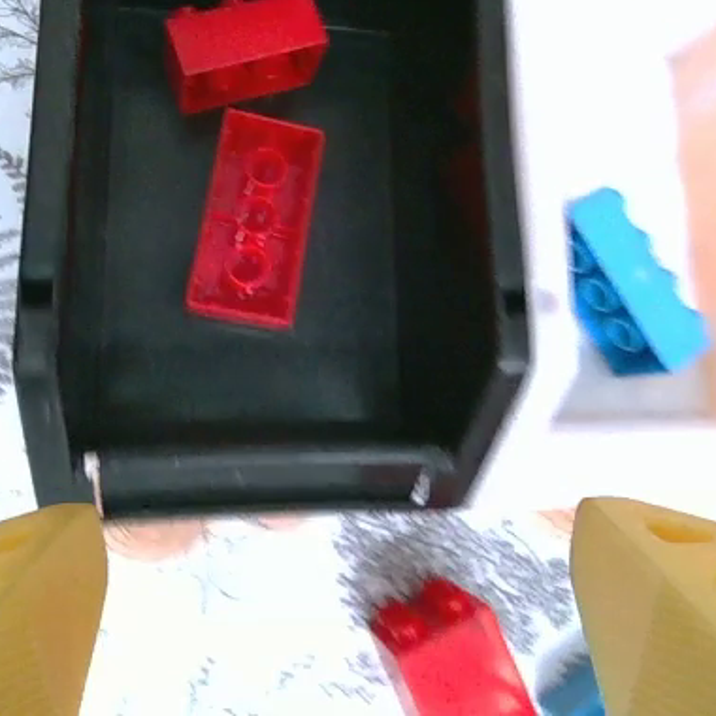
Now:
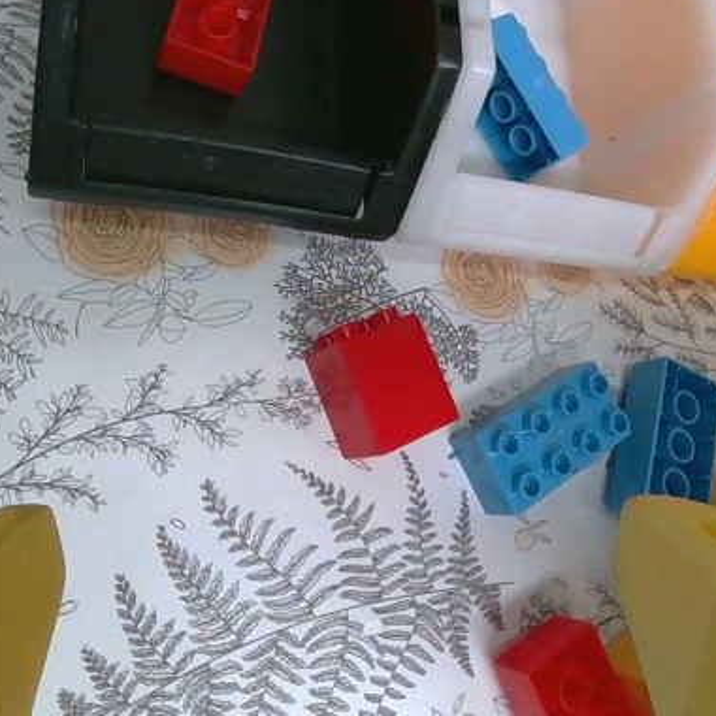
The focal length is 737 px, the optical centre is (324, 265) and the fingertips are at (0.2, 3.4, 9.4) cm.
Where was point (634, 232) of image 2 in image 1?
out of view
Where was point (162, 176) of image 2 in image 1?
[189, 493]
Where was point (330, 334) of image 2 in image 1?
[394, 613]
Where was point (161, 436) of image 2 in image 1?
out of view
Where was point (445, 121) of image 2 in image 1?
[514, 418]
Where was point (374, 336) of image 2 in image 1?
[432, 646]
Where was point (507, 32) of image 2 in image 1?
[603, 210]
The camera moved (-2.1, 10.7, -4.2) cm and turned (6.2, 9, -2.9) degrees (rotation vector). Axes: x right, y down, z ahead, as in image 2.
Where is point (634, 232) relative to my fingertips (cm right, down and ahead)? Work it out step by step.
Match in image 1: out of view, so can't triangulate
Depth by eye ≈ 28.4 cm
Right of the camera = (x - centre x) * depth / focal length = (634 - 324) * 28.4 / 737 = 11.9 cm
Down from the camera = (y - centre y) * depth / focal length = (232 - 265) * 28.4 / 737 = -1.3 cm
From the fingertips = (right, down, depth) - fingertips = (11.9, -1.3, 28.4) - (0.2, 3.4, 9.4) = (11.7, -4.7, 19.0) cm
Between the fingers? no
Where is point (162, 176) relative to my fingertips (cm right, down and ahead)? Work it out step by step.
Match in image 1: (189, 493)
Lens distortion: small
With the camera's turn undone = (189, 493) rotated by (-6.2, -9, 2.9) degrees = (41, 586)
Shift in y = 586 - 176 = 410 px
Pixels from centre = 586 - 265 = 321 px
Depth = (focal length * move down - pixels from centre * move ahead) / shift = (737 * 10.7 - 321 * (-4.2)) / 410 = (7885.9 - (-1348.2)) / 410 = 9234.1 / 410 = 22.5 cm
Right of the camera = (x - centre x) * depth / focal length = (162 - 324) * 22.5 / 737 = -4.9 cm
Down from the camera = (y - centre y) * depth / focal length = (176 - 265) * 22.5 / 737 = -2.7 cm
From the fingertips = (right, down, depth) - fingertips = (-4.9, -2.7, 22.5) - (0.2, 3.4, 9.4) = (-5.1, -6.1, 13.1) cm
Between the fingers? no
